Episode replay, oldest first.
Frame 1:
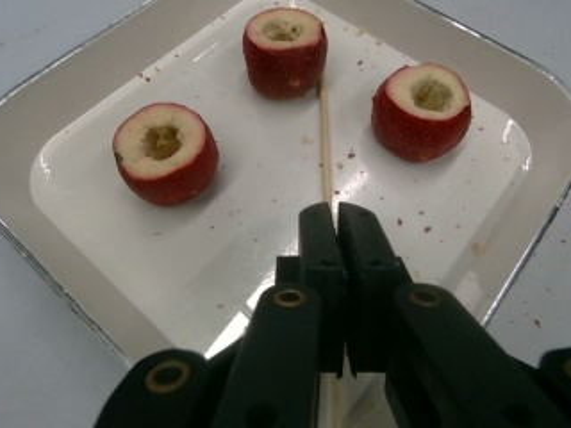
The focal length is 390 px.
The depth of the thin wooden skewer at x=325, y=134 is 0.134 meters.
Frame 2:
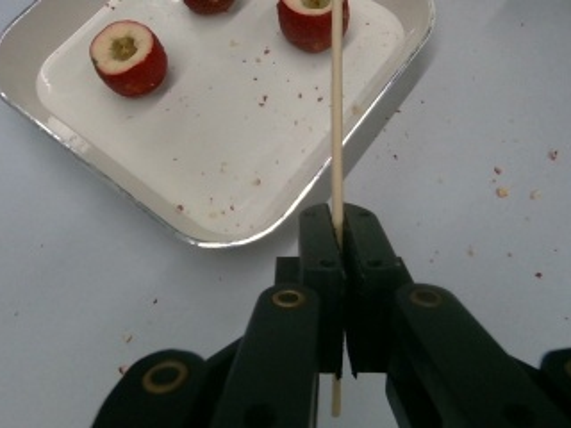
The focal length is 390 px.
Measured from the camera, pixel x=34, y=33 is 0.175 meters away.
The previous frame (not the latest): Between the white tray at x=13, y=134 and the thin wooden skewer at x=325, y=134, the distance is 0.101 meters.
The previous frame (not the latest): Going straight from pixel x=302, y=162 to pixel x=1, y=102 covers 0.096 meters.
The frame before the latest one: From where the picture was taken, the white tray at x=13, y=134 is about 0.124 meters away.
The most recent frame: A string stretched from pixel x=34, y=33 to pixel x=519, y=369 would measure 0.216 meters.
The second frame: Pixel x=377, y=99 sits 0.148 meters from the camera.
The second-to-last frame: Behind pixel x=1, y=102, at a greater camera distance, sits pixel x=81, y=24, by 0.043 meters.
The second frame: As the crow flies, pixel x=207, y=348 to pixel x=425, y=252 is 0.089 meters.
